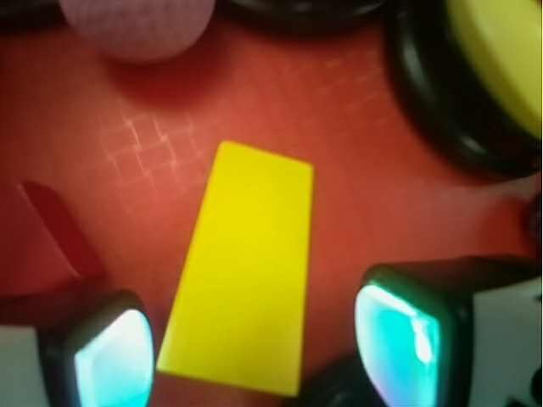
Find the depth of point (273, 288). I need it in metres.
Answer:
Maybe 0.066 m.
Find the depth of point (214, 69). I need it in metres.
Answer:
Maybe 0.084 m.
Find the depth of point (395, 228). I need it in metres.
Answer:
Maybe 0.089 m.
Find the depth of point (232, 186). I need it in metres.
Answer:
Maybe 0.072 m.
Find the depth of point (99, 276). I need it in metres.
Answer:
Maybe 0.075 m.
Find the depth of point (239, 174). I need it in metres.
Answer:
Maybe 0.074 m.
